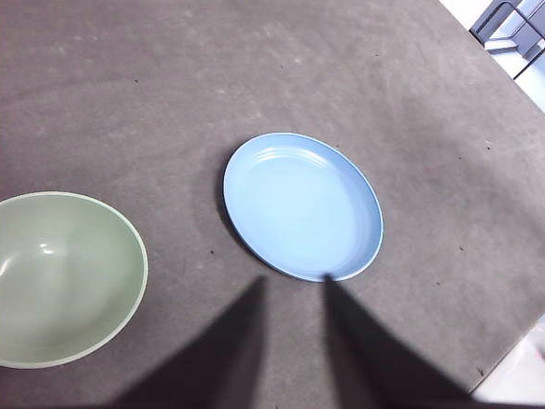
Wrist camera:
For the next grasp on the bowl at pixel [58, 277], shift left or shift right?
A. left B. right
A.
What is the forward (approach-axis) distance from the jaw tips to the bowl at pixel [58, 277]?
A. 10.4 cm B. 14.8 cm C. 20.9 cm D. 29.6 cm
C.
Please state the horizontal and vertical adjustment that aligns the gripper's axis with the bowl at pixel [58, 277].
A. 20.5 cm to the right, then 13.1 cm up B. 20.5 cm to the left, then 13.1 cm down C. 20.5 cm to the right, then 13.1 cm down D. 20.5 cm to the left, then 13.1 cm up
B.
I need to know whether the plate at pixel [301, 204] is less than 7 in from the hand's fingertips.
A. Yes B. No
B.
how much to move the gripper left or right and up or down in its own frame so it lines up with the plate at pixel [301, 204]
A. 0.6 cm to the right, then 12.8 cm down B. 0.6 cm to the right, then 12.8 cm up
A.
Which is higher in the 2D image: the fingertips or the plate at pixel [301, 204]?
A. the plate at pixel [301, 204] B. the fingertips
A.
